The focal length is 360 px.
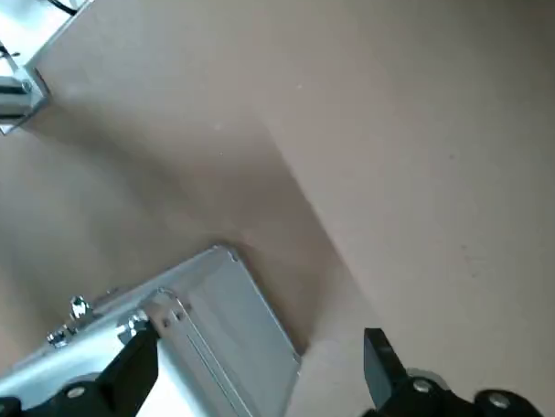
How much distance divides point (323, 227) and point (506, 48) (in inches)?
8.22

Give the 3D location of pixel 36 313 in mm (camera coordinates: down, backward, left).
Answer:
(144, -488, 332)

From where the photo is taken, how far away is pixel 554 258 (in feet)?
0.968

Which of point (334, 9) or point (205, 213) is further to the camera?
point (205, 213)

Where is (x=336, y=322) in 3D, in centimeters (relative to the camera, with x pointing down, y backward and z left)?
(11.9, -36.7, -6.2)

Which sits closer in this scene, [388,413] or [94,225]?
[388,413]

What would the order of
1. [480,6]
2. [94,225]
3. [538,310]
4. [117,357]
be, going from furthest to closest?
[94,225]
[538,310]
[480,6]
[117,357]

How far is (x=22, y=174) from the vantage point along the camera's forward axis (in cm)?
43.5

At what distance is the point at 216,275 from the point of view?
319 mm

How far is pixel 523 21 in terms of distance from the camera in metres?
0.261

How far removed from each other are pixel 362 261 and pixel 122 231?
274 millimetres

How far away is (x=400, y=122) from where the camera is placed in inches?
11.89

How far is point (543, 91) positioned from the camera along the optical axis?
26.8cm

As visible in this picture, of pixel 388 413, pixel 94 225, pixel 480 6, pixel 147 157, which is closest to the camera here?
pixel 388 413

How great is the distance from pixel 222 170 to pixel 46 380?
0.772 feet

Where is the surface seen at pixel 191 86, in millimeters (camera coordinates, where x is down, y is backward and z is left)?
(-119, -347, 84)

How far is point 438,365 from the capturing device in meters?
0.348

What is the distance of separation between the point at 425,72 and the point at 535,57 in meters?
0.078

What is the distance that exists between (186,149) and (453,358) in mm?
338

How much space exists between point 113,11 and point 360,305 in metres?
0.382

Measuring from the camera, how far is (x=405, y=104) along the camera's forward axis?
0.298 m

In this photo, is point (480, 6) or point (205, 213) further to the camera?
point (205, 213)

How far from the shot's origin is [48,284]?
0.469m
